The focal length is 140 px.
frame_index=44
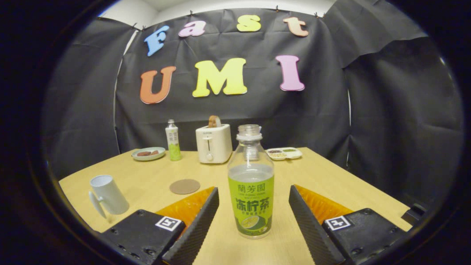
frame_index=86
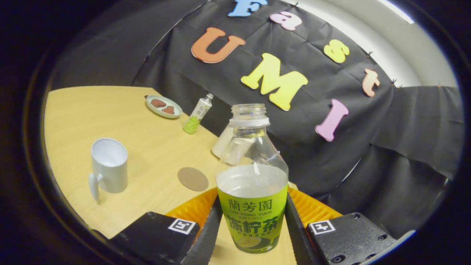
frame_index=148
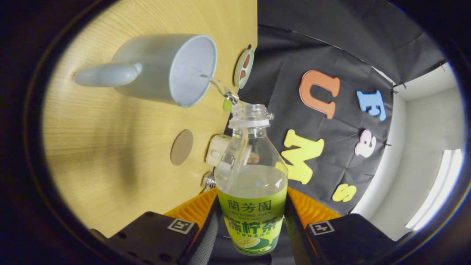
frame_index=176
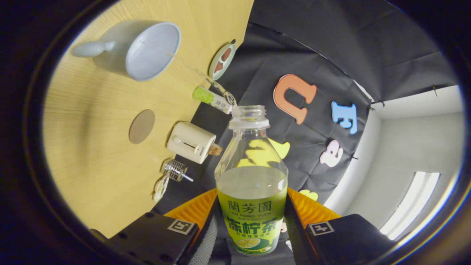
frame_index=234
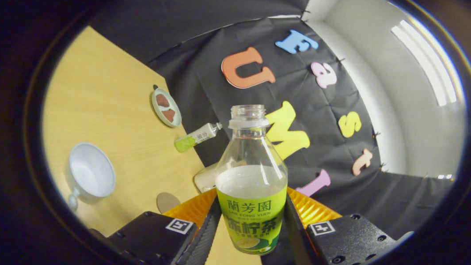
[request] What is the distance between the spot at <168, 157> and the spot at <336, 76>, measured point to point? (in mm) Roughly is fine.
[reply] 1246
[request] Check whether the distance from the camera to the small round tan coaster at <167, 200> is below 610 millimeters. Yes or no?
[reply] yes
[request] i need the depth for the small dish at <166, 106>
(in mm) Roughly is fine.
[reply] 635
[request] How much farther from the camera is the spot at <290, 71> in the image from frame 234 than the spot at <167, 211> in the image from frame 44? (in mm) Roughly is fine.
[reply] 711
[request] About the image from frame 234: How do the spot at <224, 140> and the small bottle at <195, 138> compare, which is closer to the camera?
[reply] small bottle at <195, 138>
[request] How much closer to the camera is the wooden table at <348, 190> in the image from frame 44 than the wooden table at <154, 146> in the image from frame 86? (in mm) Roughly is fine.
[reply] 160
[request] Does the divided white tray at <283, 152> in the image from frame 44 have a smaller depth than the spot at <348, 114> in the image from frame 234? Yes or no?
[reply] yes
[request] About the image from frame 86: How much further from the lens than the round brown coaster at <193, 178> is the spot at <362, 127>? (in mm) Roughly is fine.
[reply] 312
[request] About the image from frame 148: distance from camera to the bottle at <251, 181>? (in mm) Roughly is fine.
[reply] 100
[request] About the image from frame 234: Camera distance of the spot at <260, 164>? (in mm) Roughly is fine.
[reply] 103
